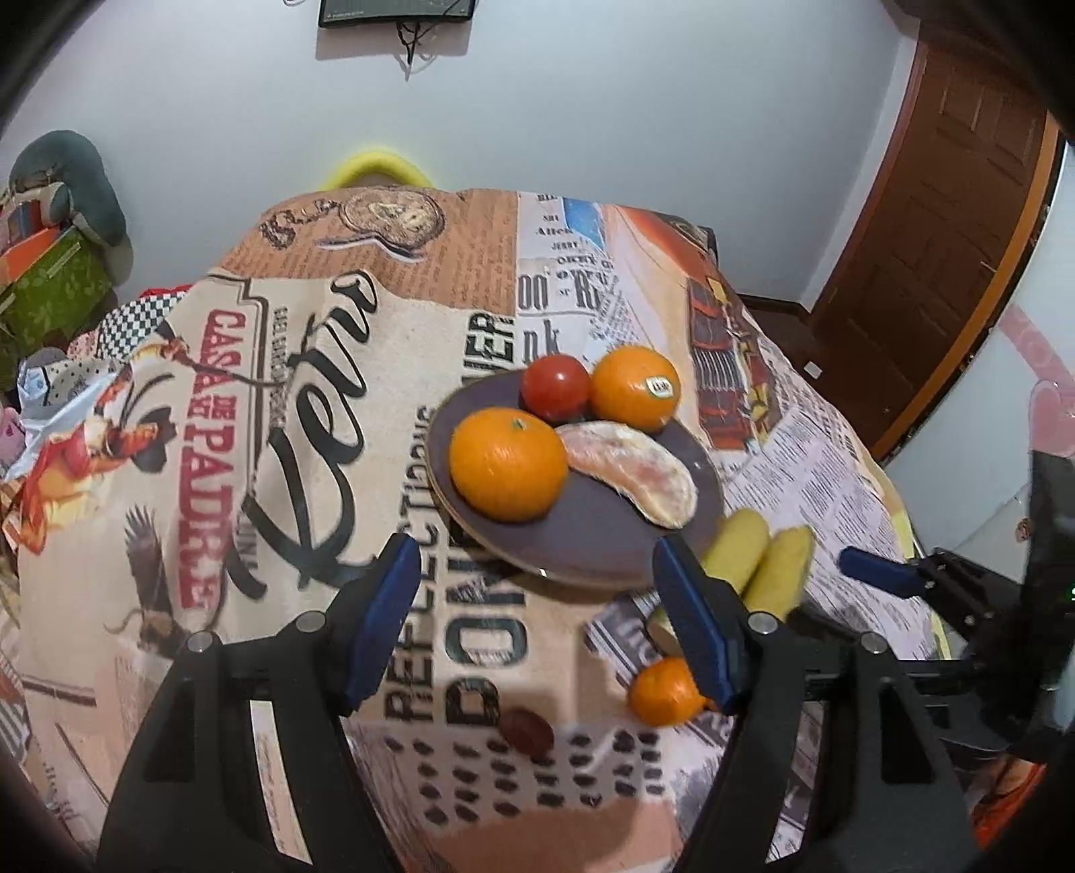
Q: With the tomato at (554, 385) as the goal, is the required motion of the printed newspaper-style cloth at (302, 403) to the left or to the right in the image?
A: right
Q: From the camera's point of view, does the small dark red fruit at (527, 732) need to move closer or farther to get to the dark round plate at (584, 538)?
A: farther
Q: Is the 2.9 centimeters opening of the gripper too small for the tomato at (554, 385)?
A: Yes
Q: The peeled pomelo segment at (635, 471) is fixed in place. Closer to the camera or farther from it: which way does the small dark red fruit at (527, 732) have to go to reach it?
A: farther
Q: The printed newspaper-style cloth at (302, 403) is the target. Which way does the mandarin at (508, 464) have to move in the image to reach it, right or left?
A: left
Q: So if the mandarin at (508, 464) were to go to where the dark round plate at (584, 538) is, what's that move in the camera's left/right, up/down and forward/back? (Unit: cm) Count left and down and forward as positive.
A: (-4.1, +4.4, +2.4)
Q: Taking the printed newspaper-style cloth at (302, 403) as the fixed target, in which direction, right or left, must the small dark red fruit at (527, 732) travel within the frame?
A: left
